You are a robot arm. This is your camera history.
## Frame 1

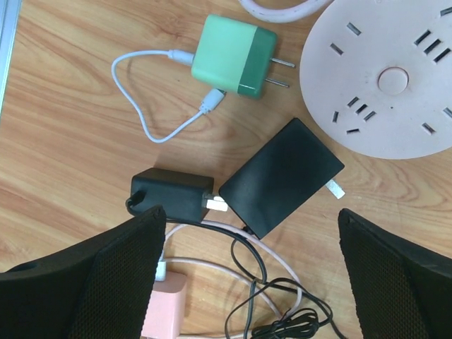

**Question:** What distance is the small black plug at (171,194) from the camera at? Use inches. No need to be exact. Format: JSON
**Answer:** {"result_in": 8}

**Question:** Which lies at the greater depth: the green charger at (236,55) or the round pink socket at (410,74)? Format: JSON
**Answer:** {"result": "green charger"}

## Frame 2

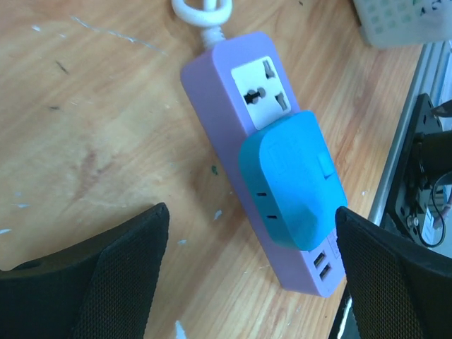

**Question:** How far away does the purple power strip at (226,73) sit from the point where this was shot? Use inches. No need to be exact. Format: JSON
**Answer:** {"result_in": 6}

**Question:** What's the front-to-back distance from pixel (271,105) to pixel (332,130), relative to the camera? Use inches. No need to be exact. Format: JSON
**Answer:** {"result_in": 3}

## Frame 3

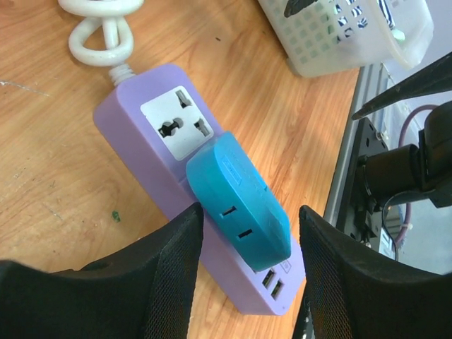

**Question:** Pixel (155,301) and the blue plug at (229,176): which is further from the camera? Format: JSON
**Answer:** {"result": "blue plug at (229,176)"}

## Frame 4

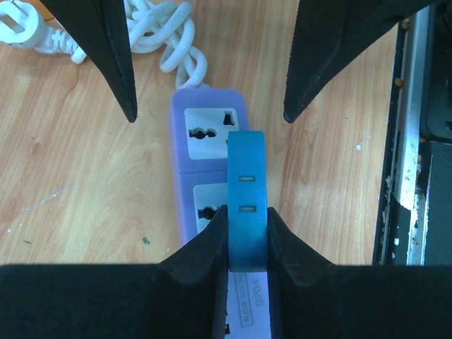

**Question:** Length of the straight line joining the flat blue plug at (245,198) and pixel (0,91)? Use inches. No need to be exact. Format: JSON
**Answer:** {"result_in": 10}

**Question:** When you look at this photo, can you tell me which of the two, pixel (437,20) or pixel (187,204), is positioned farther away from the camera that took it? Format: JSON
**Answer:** {"result": "pixel (437,20)"}

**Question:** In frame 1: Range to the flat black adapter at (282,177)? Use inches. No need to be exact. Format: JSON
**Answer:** {"result_in": 8}

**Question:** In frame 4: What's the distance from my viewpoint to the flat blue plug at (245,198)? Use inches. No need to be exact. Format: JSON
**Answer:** {"result_in": 5}

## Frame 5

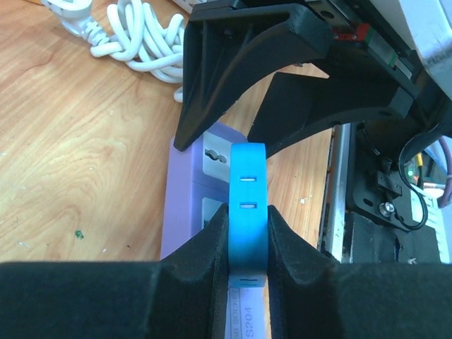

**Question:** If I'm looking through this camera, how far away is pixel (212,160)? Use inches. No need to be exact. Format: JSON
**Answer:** {"result_in": 8}

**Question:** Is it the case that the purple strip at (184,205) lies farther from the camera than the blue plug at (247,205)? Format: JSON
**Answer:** {"result": true}

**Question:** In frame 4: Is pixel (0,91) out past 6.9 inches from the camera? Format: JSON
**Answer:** {"result": true}

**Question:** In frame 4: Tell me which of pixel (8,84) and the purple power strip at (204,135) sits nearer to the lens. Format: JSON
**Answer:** {"result": "purple power strip at (204,135)"}

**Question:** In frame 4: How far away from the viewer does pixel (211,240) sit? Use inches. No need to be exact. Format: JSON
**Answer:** {"result_in": 4}

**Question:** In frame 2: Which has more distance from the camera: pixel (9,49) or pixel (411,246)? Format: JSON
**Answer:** {"result": "pixel (9,49)"}

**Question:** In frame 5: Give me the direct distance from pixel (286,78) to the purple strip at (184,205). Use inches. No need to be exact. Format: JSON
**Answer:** {"result_in": 4}

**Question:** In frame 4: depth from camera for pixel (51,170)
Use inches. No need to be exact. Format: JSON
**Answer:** {"result_in": 10}

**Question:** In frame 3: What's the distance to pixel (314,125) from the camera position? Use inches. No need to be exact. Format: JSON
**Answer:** {"result_in": 13}

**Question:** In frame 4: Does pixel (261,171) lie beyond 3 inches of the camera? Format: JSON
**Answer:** {"result": true}

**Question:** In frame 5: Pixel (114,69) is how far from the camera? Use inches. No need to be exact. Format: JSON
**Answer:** {"result_in": 10}

